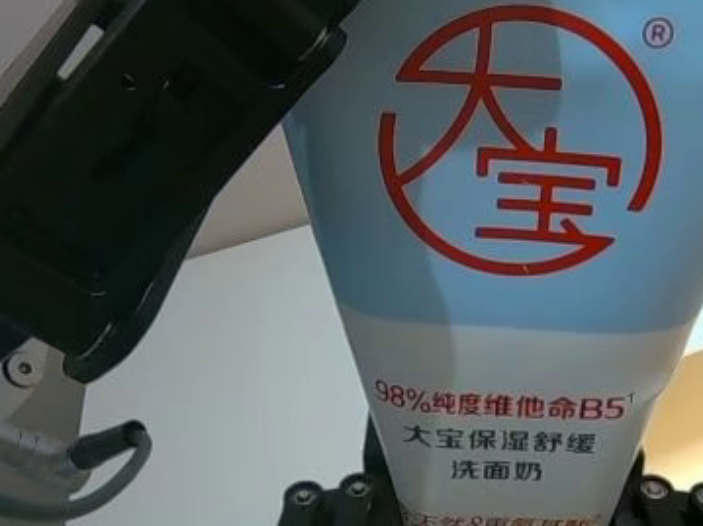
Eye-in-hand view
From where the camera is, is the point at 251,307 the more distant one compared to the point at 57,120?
yes
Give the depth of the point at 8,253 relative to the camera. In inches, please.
3.4 inches
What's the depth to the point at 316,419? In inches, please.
21.0 inches
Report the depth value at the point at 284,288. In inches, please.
25.9 inches
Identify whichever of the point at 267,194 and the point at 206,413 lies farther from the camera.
the point at 267,194
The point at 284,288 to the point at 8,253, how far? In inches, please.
22.5 inches
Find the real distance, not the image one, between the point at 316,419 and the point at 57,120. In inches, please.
18.4 inches
